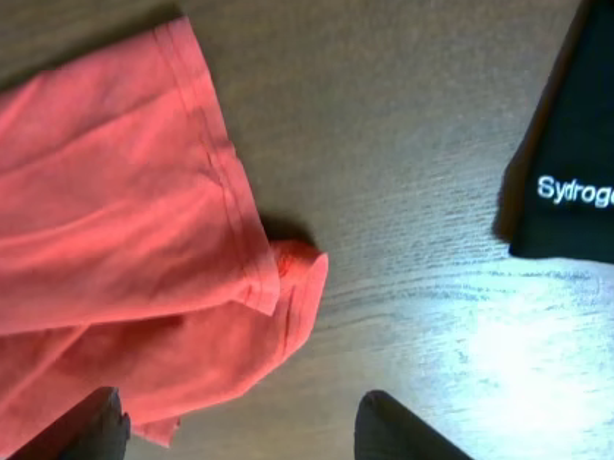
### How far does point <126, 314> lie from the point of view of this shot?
Around 237 mm

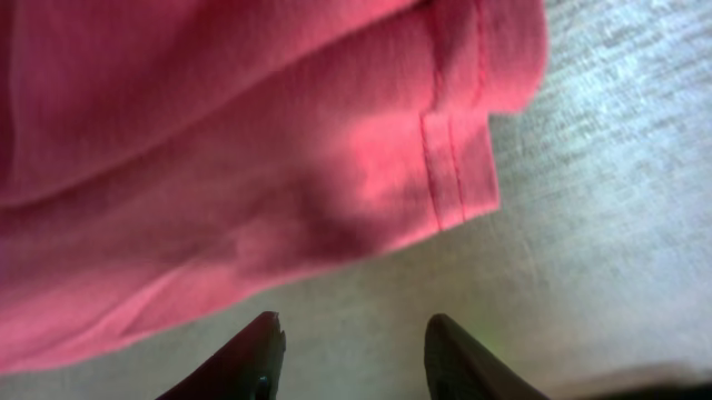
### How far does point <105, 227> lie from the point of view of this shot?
Around 100 mm

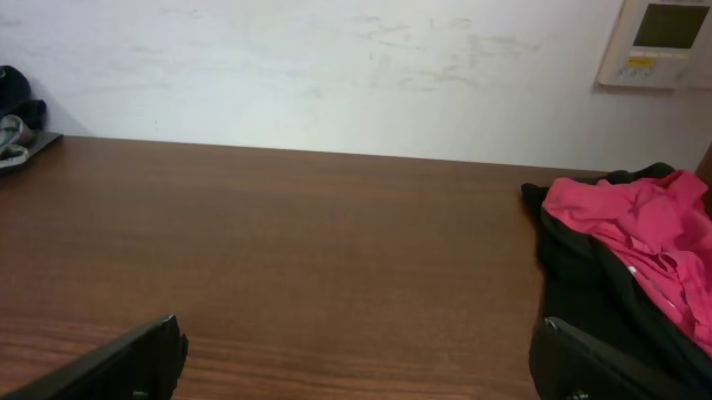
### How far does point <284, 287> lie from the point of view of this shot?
Around 348 mm

